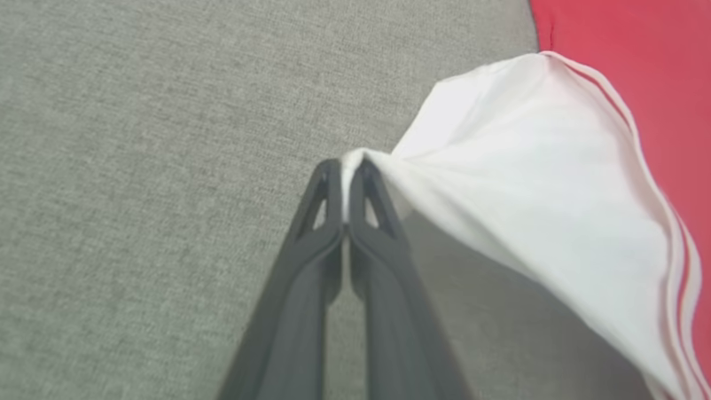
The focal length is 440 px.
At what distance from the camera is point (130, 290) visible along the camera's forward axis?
13.2 centimetres

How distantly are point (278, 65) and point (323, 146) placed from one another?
0.045 m

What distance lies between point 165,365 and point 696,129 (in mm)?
289

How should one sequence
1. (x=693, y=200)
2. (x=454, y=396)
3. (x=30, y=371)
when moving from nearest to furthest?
(x=454, y=396), (x=30, y=371), (x=693, y=200)

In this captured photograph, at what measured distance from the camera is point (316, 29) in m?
0.199

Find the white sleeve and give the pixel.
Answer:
(531, 172)

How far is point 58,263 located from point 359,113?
4.58 inches

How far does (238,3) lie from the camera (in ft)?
0.642

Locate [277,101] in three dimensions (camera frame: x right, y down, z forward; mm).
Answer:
(-32, -40, 172)

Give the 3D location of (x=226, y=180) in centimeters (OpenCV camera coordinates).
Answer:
(-4.5, -0.7, 15.2)

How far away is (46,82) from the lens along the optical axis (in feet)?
0.499

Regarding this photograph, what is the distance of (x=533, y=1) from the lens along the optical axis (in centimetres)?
26.8

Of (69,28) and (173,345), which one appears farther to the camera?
(69,28)

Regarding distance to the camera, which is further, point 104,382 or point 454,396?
point 104,382

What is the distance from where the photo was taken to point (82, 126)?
0.148 meters

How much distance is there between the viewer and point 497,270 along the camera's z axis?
0.541 feet

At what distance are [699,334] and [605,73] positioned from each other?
0.147 metres

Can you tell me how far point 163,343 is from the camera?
12.9cm
